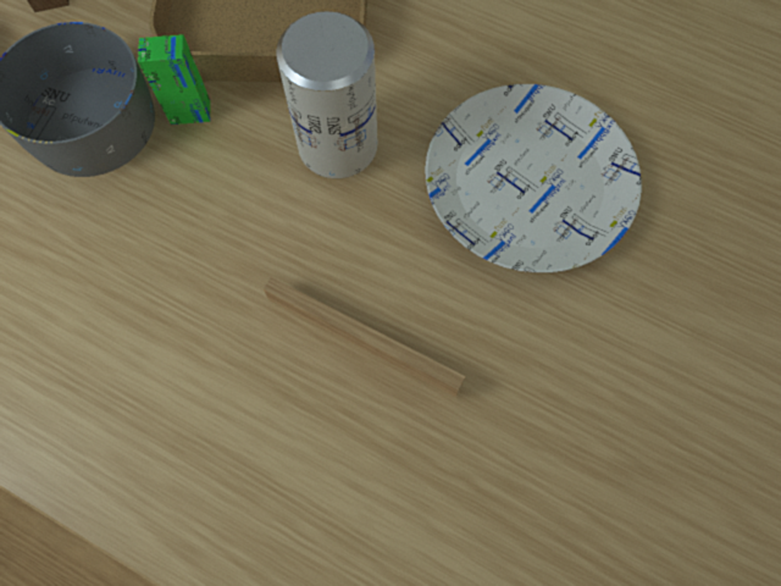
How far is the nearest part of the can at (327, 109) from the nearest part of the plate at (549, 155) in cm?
4 centimeters
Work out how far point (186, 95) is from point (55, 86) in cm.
13 centimeters
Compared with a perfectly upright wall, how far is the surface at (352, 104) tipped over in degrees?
0 deg
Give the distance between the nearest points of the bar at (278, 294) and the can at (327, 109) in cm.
10 centimeters
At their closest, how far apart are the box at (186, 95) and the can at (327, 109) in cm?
8 centimeters
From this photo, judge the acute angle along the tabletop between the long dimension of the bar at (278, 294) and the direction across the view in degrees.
28 deg
